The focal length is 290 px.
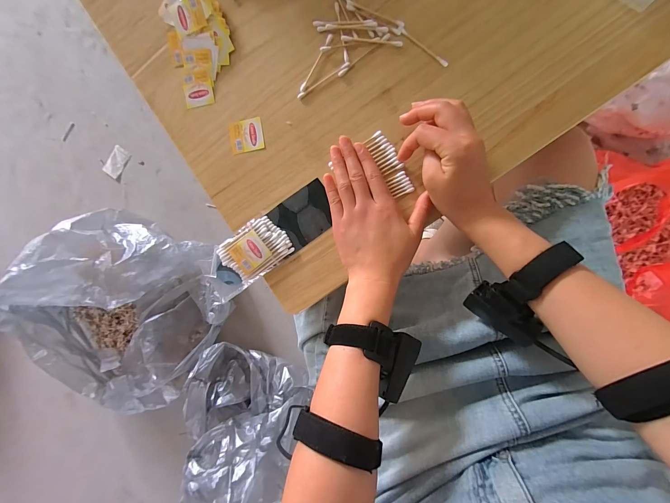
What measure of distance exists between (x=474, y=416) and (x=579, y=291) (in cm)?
16.7

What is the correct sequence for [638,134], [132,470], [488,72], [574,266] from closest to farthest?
[574,266], [488,72], [638,134], [132,470]

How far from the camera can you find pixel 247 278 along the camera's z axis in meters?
0.364

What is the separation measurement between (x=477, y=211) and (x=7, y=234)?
1.533m

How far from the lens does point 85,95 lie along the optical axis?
0.978 metres

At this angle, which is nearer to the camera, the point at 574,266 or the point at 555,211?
the point at 574,266

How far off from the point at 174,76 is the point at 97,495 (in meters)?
1.527

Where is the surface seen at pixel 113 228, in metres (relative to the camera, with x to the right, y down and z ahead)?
(-0.664, -0.070, 0.859)

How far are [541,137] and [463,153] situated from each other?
0.416 feet

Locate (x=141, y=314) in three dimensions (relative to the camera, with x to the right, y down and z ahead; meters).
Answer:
(-0.567, 0.185, 0.842)

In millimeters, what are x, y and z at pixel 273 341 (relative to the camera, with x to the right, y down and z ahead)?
(-195, 285, 913)

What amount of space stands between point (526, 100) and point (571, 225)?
15.4 centimetres

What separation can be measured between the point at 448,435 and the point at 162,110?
0.522 meters

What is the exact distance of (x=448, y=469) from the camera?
0.936 ft

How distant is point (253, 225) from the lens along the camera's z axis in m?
0.361

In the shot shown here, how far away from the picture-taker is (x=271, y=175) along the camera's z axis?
36.4cm

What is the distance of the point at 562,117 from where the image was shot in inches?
12.25

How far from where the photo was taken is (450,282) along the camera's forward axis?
42.8 centimetres

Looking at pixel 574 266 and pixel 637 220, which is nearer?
pixel 574 266

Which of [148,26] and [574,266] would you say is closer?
[574,266]

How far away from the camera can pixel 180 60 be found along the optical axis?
1.209 feet

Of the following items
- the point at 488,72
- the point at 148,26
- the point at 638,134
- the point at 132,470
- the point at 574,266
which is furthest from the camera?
the point at 132,470

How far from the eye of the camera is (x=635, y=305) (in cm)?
21.7
